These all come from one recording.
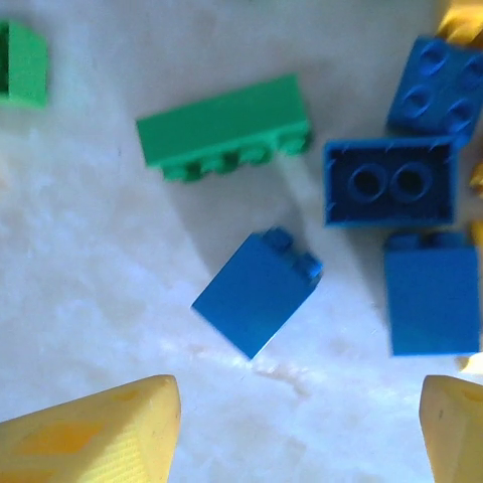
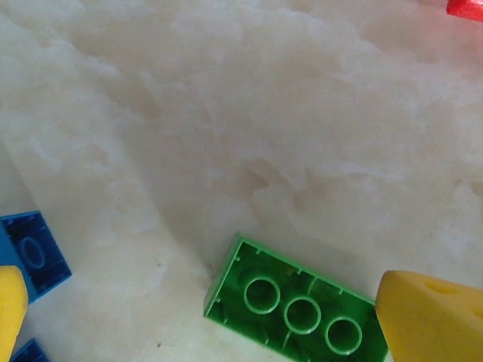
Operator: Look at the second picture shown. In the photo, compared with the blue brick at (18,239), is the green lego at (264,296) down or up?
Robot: down
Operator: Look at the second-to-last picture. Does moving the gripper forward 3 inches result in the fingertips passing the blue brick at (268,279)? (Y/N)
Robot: Y
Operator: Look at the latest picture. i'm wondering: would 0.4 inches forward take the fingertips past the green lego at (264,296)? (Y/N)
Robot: N
